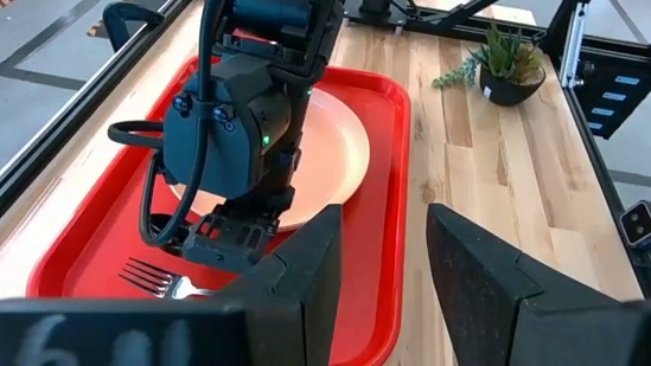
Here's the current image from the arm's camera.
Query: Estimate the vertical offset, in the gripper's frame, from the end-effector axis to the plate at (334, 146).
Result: The up/down offset of the plate at (334, 146) from the tool axis, in the gripper's own frame, is 0.112 m down.
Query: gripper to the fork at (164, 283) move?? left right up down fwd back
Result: Using the gripper's own axes, the move from the fingertips to the fork at (164, 283) is 0.202 m left, 0.195 m down and 0.218 m forward.
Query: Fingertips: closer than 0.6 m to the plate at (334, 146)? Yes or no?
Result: yes
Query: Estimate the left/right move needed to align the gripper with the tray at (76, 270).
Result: To line the gripper up with the tray at (76, 270), it needs to move 0.292 m left.
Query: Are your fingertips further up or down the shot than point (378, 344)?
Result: In the shot, the fingertips appear further up.
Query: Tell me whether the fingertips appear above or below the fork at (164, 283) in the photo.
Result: The fingertips appear above the fork at (164, 283) in the photo.
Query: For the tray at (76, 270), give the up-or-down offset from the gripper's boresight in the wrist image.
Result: In the gripper's frame, the tray at (76, 270) sits relative to its pointing line, up or down, at 0.184 m down.
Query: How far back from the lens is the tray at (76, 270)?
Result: The tray at (76, 270) has a depth from the camera of 0.383 m.
